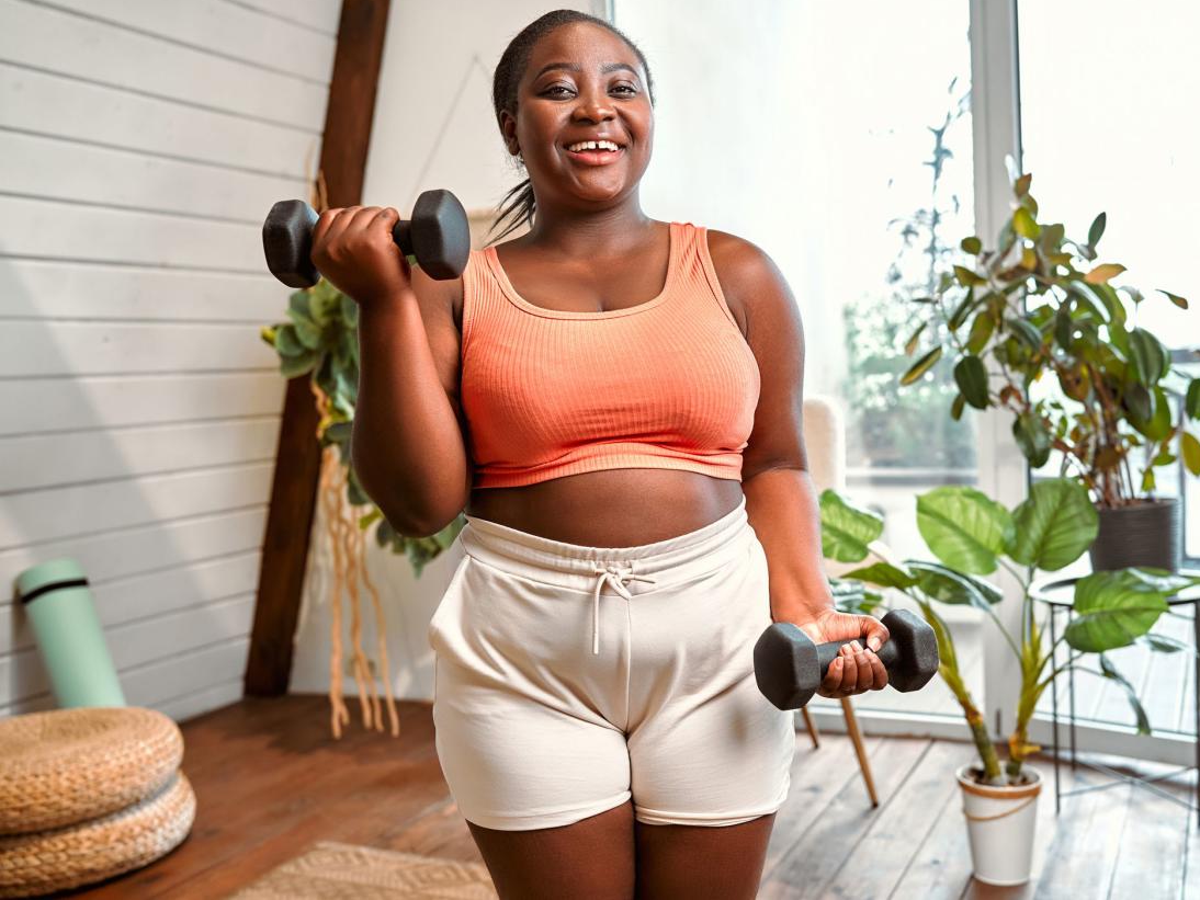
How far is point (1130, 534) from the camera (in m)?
2.54
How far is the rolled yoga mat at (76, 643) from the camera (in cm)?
306.1
